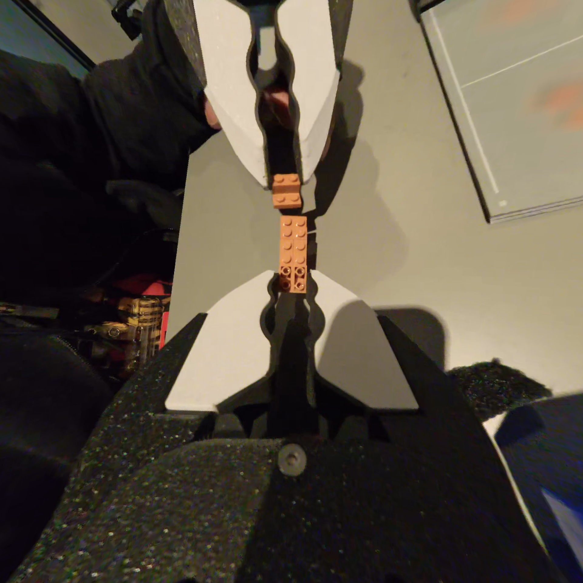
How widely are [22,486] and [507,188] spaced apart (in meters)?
0.349

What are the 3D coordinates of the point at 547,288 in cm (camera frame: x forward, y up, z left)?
(11.0, 0.2, -11.5)

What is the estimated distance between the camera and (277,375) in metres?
0.156

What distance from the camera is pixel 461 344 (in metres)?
0.118

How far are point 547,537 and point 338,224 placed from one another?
0.556 ft

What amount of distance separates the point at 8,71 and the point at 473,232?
38.6cm

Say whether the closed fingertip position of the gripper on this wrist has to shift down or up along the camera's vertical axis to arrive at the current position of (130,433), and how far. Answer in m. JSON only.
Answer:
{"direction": "down", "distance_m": 0.043}

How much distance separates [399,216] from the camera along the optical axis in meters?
0.151

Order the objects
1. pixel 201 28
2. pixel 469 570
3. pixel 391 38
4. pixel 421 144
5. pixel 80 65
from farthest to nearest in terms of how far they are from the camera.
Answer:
1. pixel 80 65
2. pixel 391 38
3. pixel 421 144
4. pixel 201 28
5. pixel 469 570

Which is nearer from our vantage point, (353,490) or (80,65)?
(353,490)

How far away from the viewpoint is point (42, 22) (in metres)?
0.507

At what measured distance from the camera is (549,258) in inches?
4.44

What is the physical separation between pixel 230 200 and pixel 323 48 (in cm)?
13.3

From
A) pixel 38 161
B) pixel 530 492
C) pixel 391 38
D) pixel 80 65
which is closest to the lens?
pixel 530 492

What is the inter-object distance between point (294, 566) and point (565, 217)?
0.168 m

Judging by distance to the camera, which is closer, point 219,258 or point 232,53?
point 232,53

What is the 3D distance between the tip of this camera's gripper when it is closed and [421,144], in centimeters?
12.1

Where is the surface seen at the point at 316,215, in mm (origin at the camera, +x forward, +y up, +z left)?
(179, 56, -19)

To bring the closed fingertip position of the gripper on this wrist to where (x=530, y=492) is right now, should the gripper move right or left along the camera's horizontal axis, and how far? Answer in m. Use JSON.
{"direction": "right", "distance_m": 0.093}

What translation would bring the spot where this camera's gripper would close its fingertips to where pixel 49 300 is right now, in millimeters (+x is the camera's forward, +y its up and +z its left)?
(65, -17, 207)

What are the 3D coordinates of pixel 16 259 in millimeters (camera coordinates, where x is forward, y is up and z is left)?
(192, 25, 216)

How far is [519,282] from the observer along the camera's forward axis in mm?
115

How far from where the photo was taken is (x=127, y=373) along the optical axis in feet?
0.745

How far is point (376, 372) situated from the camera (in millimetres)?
73

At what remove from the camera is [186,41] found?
4.74 inches

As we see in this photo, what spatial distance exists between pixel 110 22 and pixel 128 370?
3.287 meters

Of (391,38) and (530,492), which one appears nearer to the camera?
(530,492)
